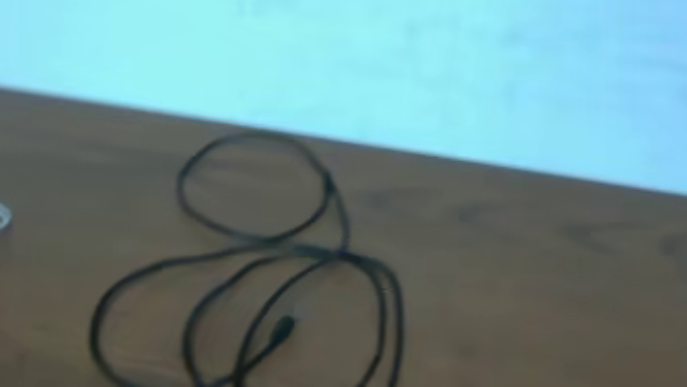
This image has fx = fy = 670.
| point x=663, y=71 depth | 25.2 in |
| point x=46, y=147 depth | 26.9 in |
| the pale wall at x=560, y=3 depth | 24.6 in |
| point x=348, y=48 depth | 27.0 in |
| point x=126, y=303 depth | 20.3 in |
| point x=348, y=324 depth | 20.2 in |
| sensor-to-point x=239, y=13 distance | 27.0 in |
